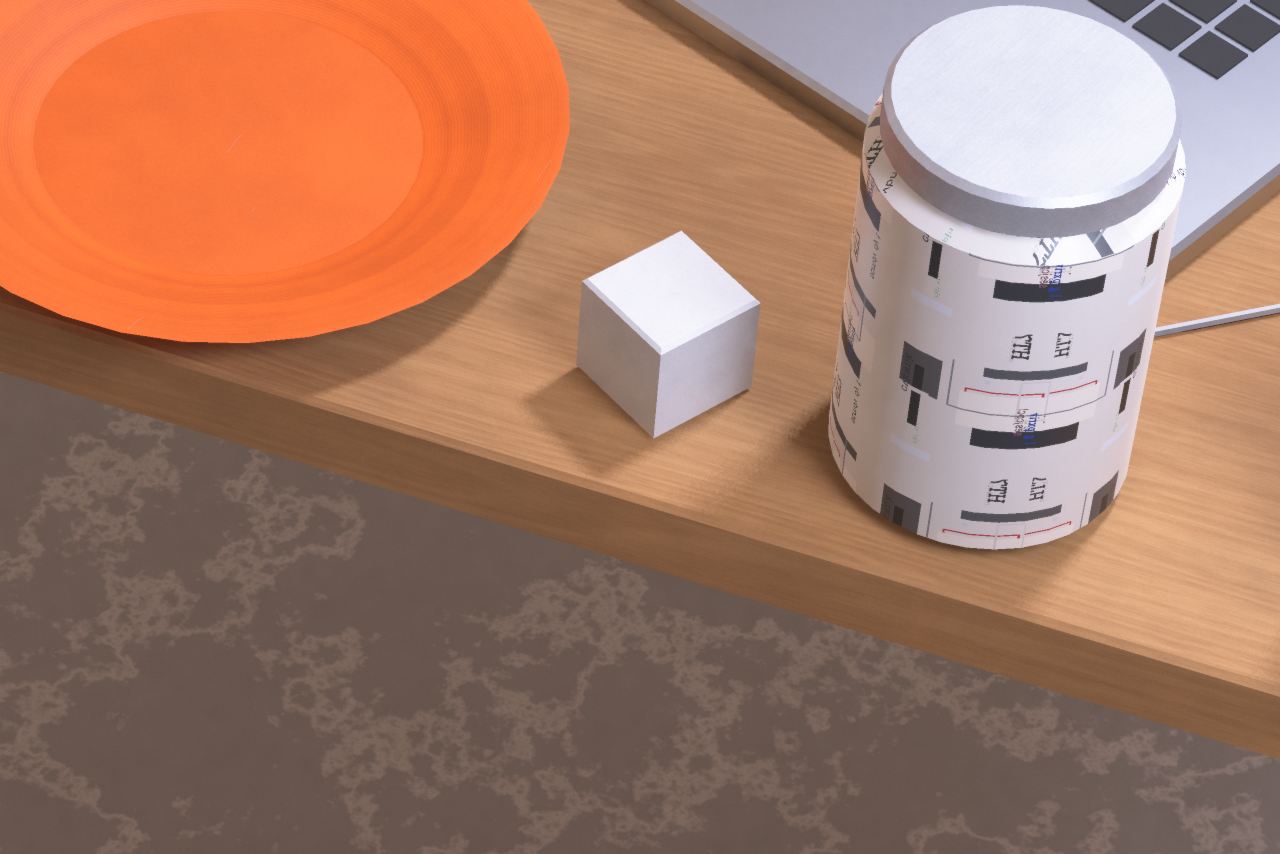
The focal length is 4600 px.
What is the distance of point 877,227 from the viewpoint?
1276 millimetres

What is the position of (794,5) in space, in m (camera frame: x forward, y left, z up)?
(1.485, -0.050, 0.136)

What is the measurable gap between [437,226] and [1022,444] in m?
0.210

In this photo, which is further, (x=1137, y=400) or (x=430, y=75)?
(x=430, y=75)

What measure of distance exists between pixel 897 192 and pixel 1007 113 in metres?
0.037

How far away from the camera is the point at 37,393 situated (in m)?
2.596

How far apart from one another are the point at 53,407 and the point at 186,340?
125.3 centimetres

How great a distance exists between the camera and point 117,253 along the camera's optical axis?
1.398m

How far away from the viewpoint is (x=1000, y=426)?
129.6 cm

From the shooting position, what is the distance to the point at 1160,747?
246.3cm

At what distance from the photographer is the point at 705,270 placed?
1361 mm

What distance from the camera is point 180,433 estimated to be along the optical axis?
258.1 centimetres

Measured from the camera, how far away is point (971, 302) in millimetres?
1264

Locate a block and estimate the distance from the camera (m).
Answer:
(667, 333), 1.342 m

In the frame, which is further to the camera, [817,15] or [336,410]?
[817,15]

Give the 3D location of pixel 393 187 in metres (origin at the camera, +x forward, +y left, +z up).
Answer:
(1.426, 0.076, 0.074)

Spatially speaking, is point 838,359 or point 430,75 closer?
point 838,359

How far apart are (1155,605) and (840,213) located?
0.593 ft
